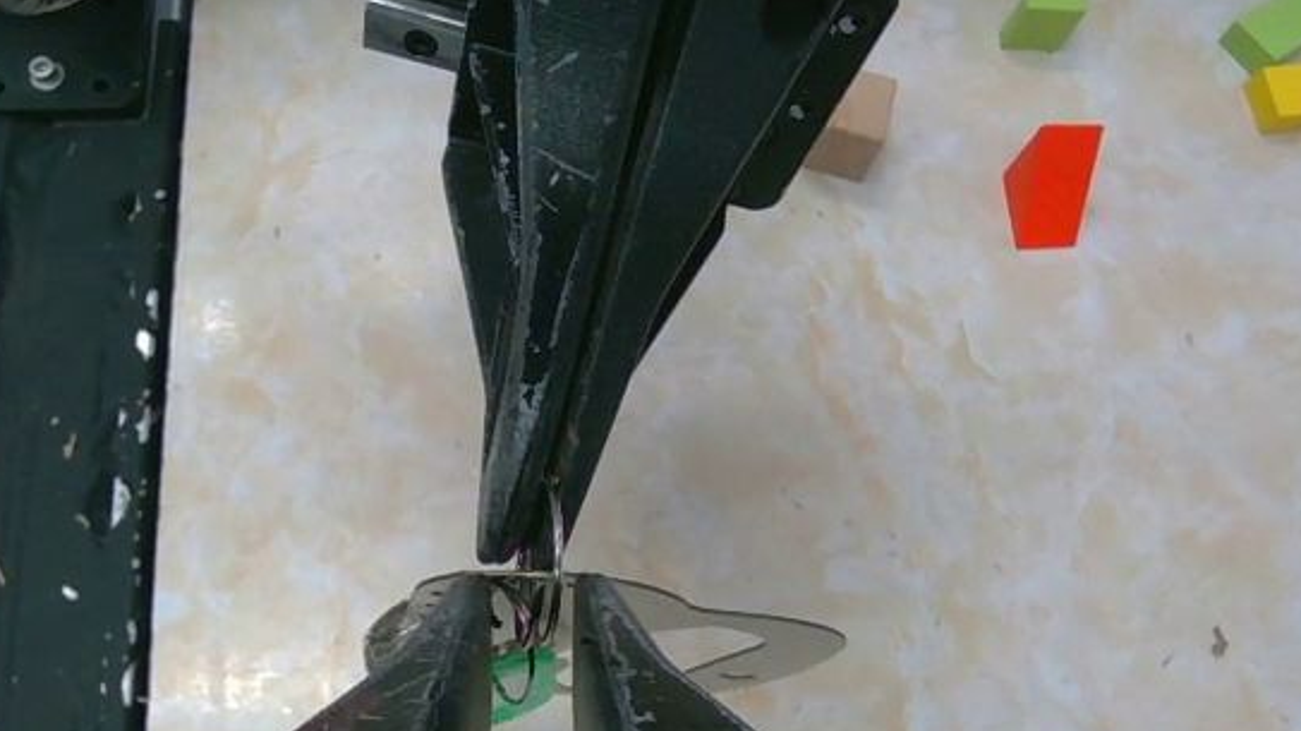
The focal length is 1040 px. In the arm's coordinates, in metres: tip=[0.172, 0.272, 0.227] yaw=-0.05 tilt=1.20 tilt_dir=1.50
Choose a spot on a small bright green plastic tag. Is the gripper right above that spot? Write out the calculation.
Small bright green plastic tag: pixel (516, 677)
Where the gripper would land: (533, 604)
Gap right in the picture ~ -0.002 m
Gap up in the picture ~ -0.010 m
Picture right, in the arm's axes = (cos(yaw), sin(yaw)) = (cos(-0.05), sin(-0.05)) = (0.999, -0.050)
Picture up, in the arm's axes = (-sin(yaw), cos(yaw)) = (0.050, 0.999)
Move = gap right * picture right + gap up * picture up = -0.002 * (0.999, -0.050) + (-0.010) * (0.050, 0.999) = (-0.002, -0.010) m
Goal = tip + move = (0.172, 0.272) + (-0.002, -0.010) = (0.170, 0.262) m
Length of the move = sqrt((-0.002)**2 + (-0.010)**2) = 0.010 m
Lined up (within 0.02 m)? 0.010 < 0.02, so yes
